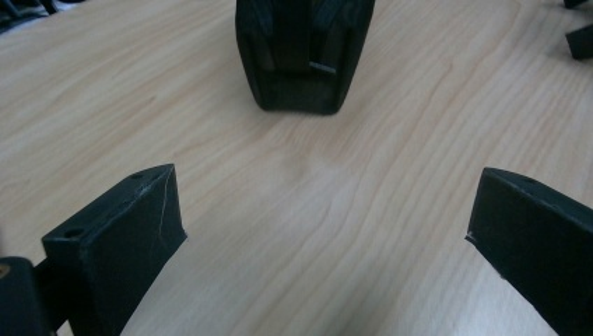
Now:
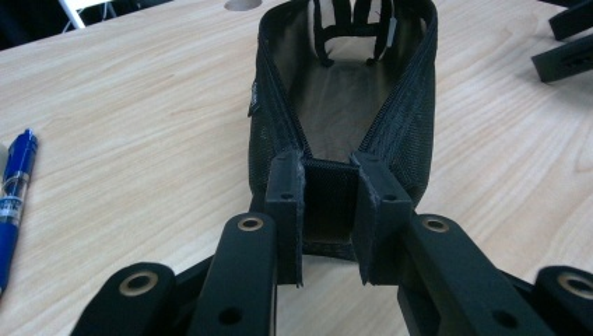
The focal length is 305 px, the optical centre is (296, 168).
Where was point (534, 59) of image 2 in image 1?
[569, 36]
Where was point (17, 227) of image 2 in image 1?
out of view
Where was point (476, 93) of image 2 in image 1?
[516, 80]
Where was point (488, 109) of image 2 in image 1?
[538, 100]
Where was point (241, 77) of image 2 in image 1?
[245, 91]
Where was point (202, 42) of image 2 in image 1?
[175, 46]
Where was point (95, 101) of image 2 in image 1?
[58, 149]
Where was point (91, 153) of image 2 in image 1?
hidden
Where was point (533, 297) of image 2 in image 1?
on the gripper
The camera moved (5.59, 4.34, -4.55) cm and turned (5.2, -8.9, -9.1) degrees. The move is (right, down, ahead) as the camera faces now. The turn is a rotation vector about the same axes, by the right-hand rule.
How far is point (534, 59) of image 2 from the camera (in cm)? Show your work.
In image 1: (569, 36)
Lens distortion: small
With the camera's turn undone = (569, 36) rotated by (-5.2, 8.9, 9.1) degrees = (677, 102)
Disparity in x = 677 - 534 = 143 px
Pixels from centre = 677 - 296 = 381 px
Depth = (focal length * move right - pixels from centre * move ahead) / disparity = (305 * 5.59 - 381 * (-4.55)) / 143 = (1704.95 - (-1733.55)) / 143 = 3438.5 / 143 = 24.0 cm
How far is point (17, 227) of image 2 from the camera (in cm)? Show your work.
In image 1: out of view, so can't triangulate
Depth: about 17.4 cm
